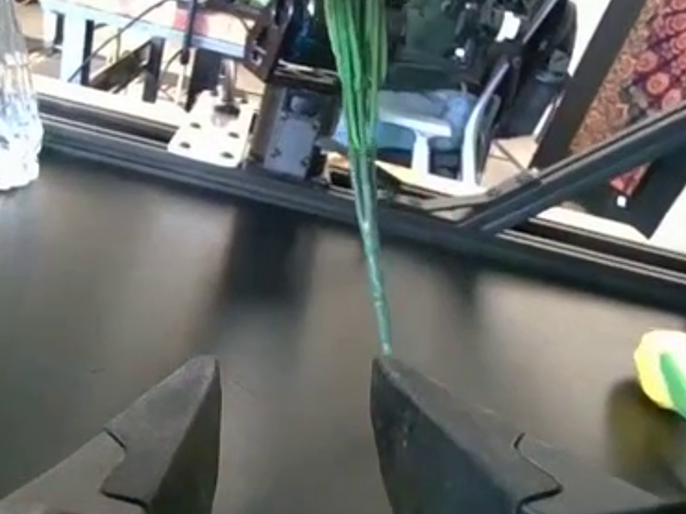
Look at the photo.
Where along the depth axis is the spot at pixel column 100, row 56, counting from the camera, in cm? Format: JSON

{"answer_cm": 144.7}

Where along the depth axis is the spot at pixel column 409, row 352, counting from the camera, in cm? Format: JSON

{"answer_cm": 30.3}

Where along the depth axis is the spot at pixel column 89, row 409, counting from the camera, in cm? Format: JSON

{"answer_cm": 20.0}

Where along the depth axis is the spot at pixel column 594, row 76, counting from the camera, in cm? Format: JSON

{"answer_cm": 359.7}

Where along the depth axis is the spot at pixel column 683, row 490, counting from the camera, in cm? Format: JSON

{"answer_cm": 27.3}

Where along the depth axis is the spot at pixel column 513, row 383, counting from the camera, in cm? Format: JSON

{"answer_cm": 30.8}

